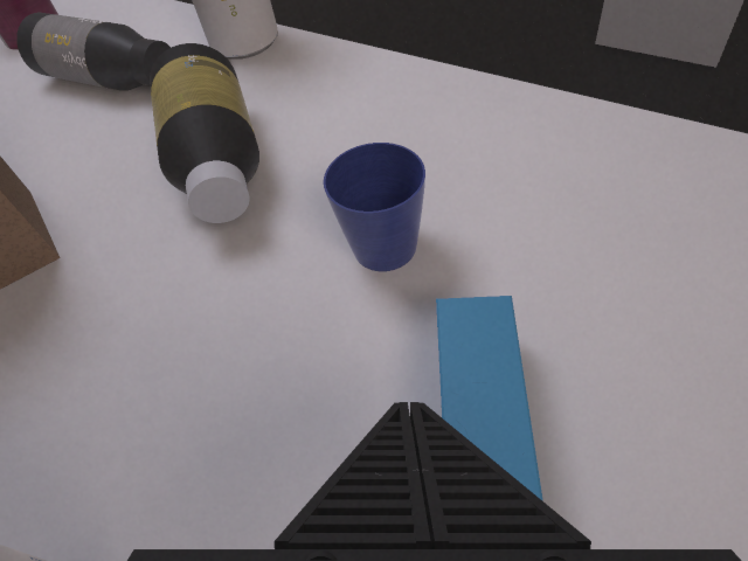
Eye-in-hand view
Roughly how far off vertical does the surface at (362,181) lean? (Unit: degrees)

8

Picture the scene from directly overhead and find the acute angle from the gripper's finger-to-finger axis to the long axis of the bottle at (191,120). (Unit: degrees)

72

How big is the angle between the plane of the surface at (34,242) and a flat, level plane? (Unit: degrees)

90

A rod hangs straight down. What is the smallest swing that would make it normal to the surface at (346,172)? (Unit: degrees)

83

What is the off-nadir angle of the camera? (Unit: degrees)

38

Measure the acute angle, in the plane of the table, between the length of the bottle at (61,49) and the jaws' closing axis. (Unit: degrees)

24

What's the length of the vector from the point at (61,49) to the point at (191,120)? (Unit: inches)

7

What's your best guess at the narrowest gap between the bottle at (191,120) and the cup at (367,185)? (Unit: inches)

2

